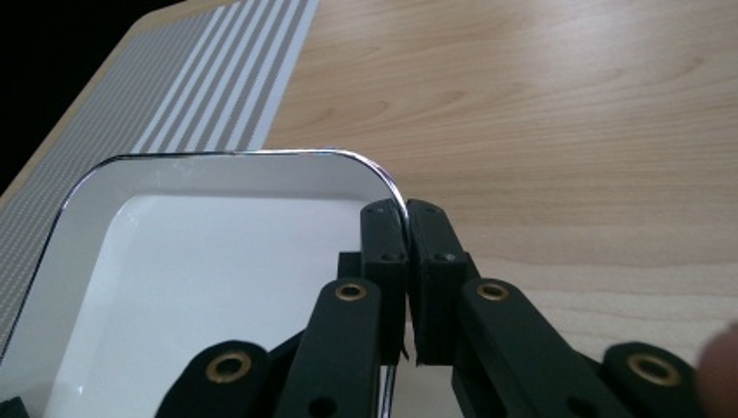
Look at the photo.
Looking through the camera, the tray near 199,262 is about 15.5 cm away.
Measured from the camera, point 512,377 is 5.2 cm away.
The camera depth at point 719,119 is 17.0 cm.
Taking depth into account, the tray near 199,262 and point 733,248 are 20.9 cm apart.
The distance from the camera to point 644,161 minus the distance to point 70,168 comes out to -20.1 cm.
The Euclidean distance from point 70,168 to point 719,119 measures 49.9 cm.
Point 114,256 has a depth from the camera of 16.4 cm.
